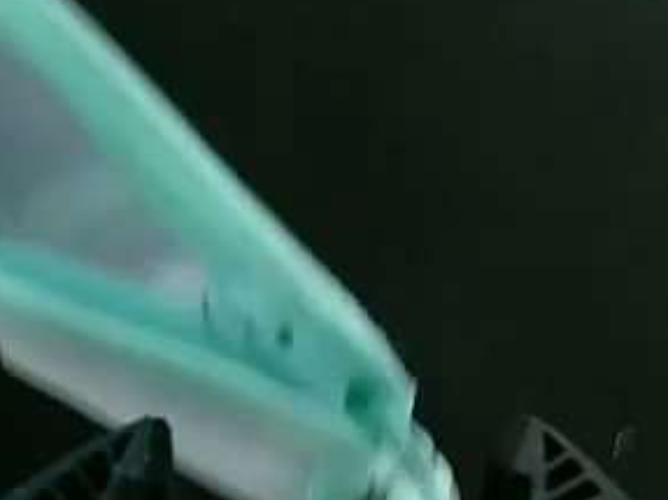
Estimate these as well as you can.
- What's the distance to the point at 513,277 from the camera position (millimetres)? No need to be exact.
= 384
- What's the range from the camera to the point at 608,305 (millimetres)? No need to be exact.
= 386
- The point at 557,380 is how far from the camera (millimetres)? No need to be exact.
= 371
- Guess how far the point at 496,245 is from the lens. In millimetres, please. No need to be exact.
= 389
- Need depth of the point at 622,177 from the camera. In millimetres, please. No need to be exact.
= 408
